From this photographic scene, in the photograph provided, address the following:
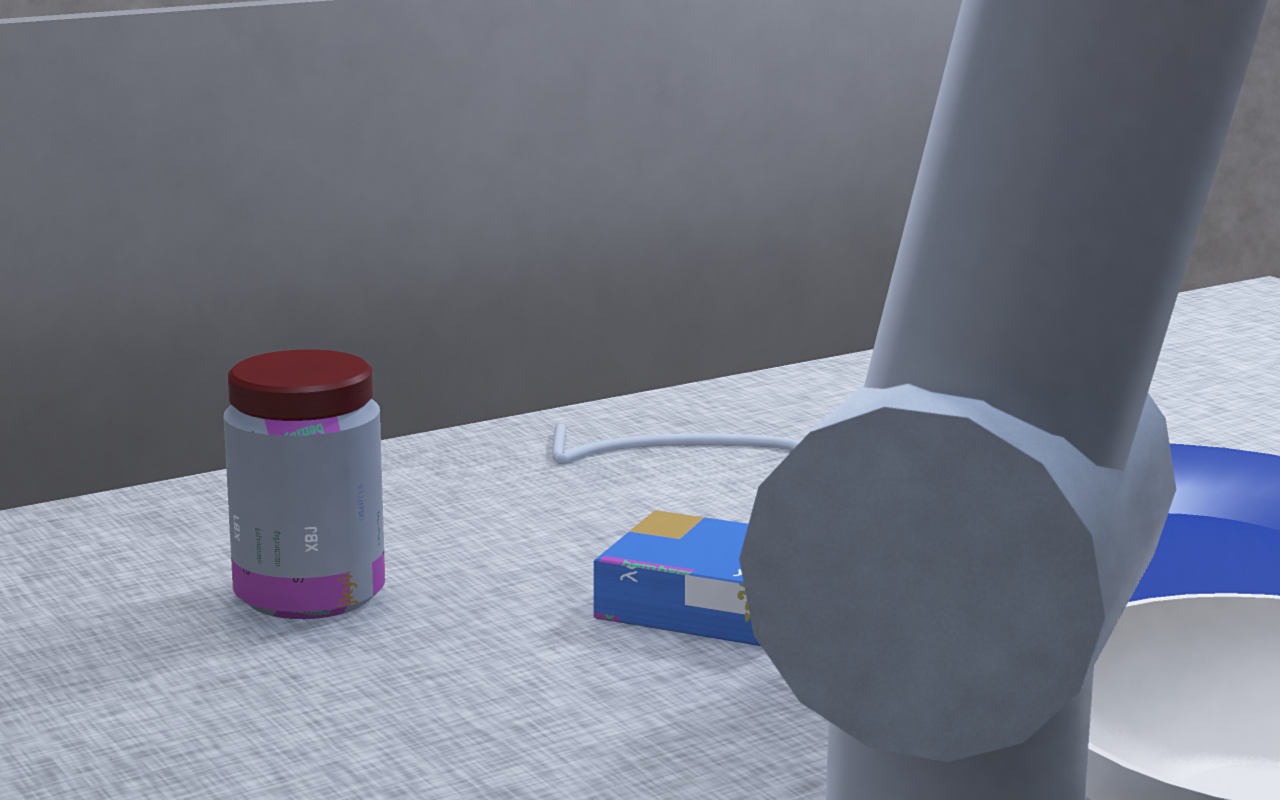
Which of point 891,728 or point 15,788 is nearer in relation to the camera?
point 891,728

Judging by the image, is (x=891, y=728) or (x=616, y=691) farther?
(x=616, y=691)

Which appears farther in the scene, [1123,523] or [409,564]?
[409,564]

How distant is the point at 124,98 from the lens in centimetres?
128.3

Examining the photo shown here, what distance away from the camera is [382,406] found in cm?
142.6

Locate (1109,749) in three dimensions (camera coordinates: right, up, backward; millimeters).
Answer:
(173, -129, -828)

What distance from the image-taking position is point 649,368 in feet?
5.031

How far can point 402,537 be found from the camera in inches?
42.18

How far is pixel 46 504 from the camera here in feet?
3.655

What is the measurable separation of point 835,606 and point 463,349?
2.838 feet

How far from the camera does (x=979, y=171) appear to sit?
576 mm

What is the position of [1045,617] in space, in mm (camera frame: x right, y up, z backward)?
(105, -56, -582)

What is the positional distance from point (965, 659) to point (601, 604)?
0.393m

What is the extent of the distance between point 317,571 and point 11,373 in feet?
1.320

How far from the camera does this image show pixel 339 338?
4.583ft

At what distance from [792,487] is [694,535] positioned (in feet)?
1.308

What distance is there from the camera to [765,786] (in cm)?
82.5

